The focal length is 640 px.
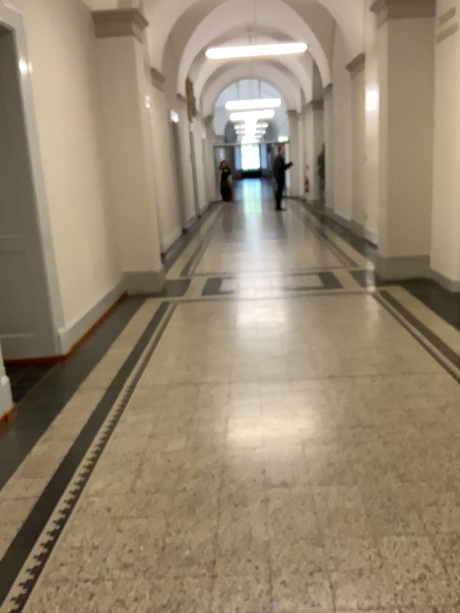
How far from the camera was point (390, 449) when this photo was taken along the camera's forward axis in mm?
3100

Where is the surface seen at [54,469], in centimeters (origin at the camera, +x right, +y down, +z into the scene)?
(-84, 79, 308)

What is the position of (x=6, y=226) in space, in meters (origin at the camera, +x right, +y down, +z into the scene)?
(-1.62, -0.58, 4.72)

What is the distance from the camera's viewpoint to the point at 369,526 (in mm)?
2450

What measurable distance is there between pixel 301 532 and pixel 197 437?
3.46ft

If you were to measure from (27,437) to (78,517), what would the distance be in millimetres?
983

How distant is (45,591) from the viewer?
218cm

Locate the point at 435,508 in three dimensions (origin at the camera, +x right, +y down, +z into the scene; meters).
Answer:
(0.82, 0.81, 2.55)

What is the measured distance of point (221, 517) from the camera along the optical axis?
2580mm

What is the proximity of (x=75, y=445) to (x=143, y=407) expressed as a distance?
584 millimetres

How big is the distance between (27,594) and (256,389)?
2.08 meters

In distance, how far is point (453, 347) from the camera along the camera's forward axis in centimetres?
462

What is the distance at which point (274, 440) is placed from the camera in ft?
10.8

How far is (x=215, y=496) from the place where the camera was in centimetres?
275

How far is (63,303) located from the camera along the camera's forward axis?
502 centimetres

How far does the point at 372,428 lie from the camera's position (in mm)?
3361
